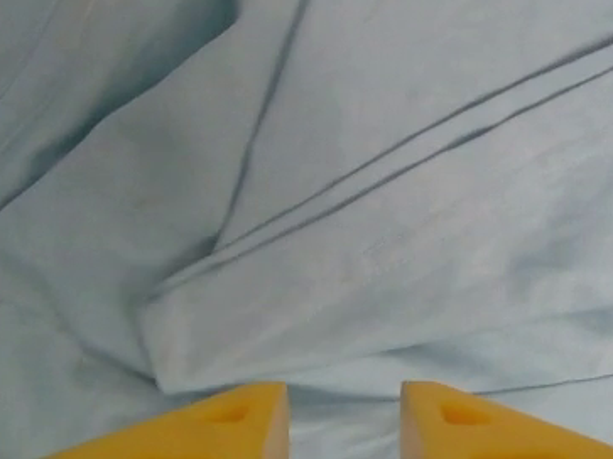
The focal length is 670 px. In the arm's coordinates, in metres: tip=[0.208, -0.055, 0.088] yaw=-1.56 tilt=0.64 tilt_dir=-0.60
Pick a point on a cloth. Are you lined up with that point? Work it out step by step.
Cloth: pixel (331, 88)
Where the gripper would land, going straight down: (222, 332)
Offset right in the image ~ 0.029 m
Offset up in the image ~ 0.063 m
Image right, in the arm's axes = (cos(yaw), sin(yaw)) = (cos(-1.56), sin(-1.56)) = (0.011, -1.000)
Image up, in the arm's axes = (-sin(yaw), cos(yaw)) = (1.000, 0.011)
Move = offset right * image right + offset up * image up = 0.029 * (0.011, -1.000) + 0.063 * (1.000, 0.011) = (0.063, -0.028) m
Goal = tip + move = (0.208, -0.055) + (0.063, -0.028) = (0.271, -0.083) m
Length of the move = sqrt(0.063**2 + (-0.028)**2) = 0.069 m
Lined up (within 0.02 m)? 0.069 >= 0.02, so no
